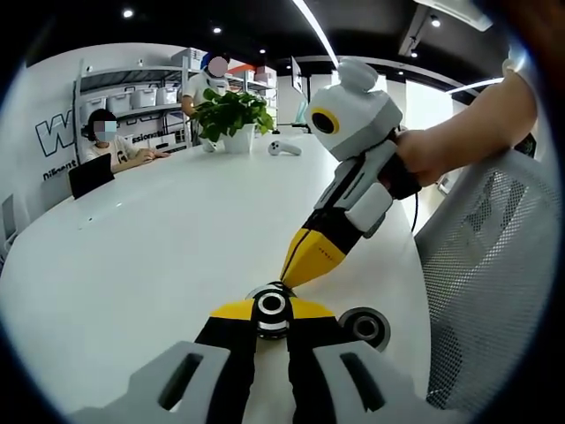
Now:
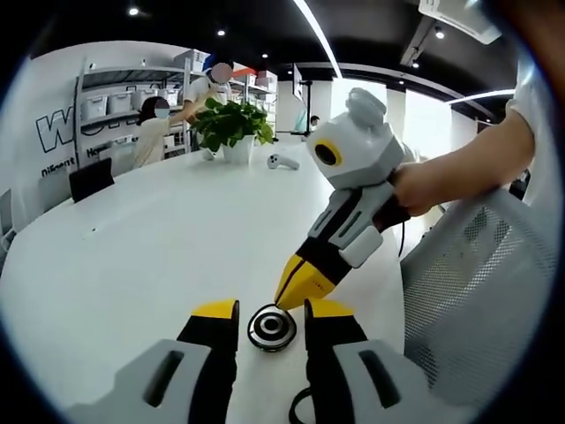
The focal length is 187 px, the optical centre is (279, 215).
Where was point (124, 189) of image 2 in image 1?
[125, 183]
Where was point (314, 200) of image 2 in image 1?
[318, 181]
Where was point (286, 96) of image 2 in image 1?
[286, 90]
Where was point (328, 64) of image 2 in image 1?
[327, 58]
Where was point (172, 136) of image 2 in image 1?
[173, 134]
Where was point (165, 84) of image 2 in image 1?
[164, 83]
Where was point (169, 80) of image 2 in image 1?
[168, 79]
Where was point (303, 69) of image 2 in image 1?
[301, 63]
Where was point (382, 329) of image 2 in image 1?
[405, 305]
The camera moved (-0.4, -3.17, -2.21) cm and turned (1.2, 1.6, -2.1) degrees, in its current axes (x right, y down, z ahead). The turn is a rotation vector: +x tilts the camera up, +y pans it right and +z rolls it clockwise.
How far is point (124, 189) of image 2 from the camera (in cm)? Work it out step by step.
In image 1: (125, 183)
Lens distortion: too large to triangulate
Depth: about 51.2 cm
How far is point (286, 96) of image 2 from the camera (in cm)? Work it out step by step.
In image 1: (286, 90)
Lens distortion: too large to triangulate
Depth: about 490.7 cm
